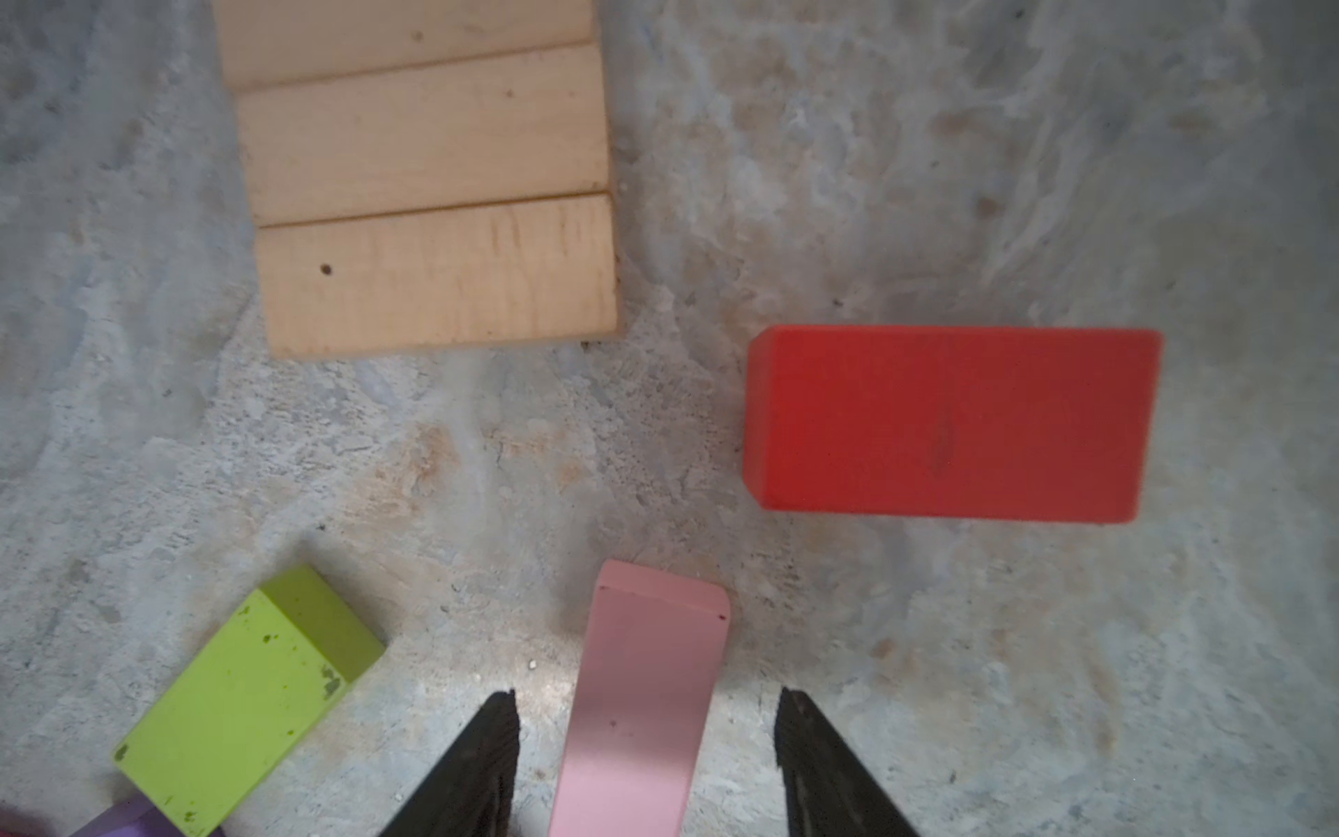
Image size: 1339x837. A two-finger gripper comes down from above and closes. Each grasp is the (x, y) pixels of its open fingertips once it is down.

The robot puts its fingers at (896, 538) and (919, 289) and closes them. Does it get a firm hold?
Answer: Yes

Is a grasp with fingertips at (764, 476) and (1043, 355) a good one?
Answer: No

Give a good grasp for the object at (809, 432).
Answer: [[886, 539], [906, 281]]

